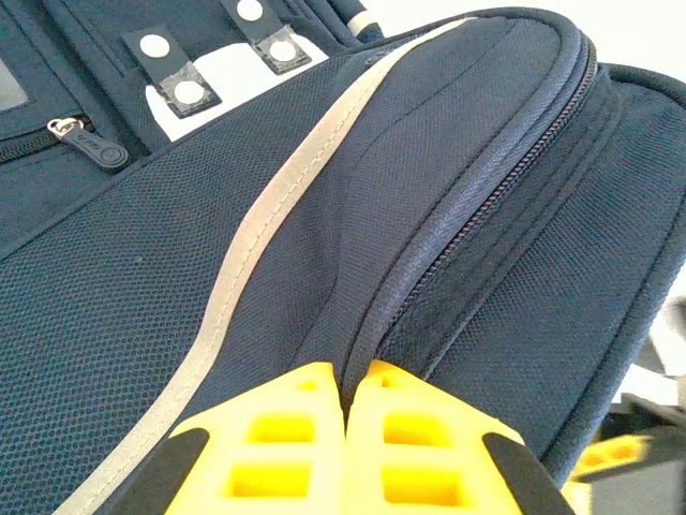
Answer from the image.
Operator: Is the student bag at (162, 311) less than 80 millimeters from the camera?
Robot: no
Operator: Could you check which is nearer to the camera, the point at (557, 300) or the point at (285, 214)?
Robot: the point at (557, 300)
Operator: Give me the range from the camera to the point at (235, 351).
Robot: roughly 133 millimeters
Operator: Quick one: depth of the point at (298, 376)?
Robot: roughly 83 millimeters
